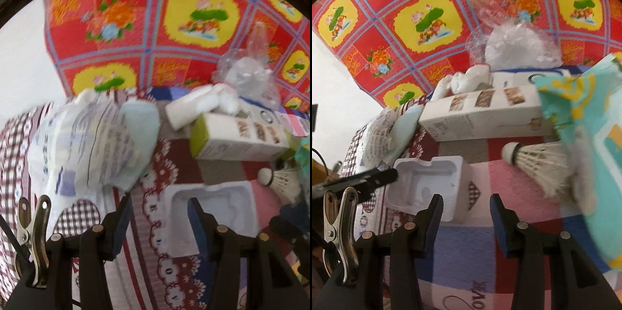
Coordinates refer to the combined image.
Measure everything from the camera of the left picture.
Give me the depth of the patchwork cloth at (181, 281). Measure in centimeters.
11.7 centimeters or so.

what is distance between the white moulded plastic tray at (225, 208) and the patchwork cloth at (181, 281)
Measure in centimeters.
I'd say 10.6 centimeters.

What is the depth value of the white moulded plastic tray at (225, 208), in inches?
6.4 inches.

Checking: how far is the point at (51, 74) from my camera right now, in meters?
Depth: 0.168 meters.

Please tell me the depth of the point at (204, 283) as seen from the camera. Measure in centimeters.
I'd estimate 11.5 centimeters.

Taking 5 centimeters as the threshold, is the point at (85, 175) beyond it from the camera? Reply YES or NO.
YES

